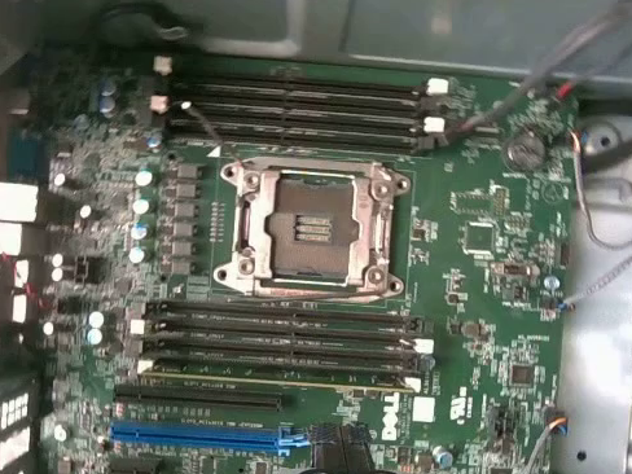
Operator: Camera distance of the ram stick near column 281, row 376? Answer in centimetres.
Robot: It's about 27.7 cm away.
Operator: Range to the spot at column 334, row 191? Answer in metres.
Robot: Roughly 0.281 m from the viewpoint.
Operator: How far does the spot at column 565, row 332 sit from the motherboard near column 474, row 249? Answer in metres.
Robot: 0.081 m or so.
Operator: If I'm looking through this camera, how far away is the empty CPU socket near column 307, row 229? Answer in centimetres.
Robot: Close to 28.0 cm.
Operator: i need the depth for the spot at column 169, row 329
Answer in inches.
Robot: Roughly 10.8 in.
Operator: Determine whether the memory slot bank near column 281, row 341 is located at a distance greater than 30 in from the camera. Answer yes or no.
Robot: no
